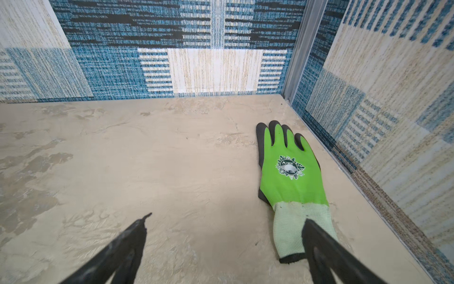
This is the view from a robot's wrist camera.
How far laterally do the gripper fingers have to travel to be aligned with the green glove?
3.9 inches right
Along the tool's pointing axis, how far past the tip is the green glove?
4.6 inches
